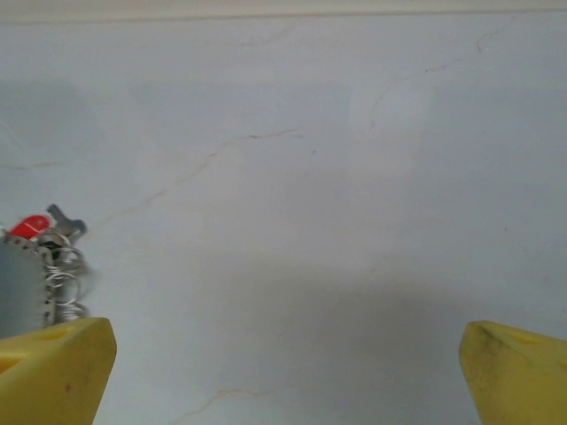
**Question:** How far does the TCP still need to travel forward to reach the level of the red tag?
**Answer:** Measured along the approach axis, the fingertips are short of the red tag by 17.2cm.

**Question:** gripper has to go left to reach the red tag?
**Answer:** yes

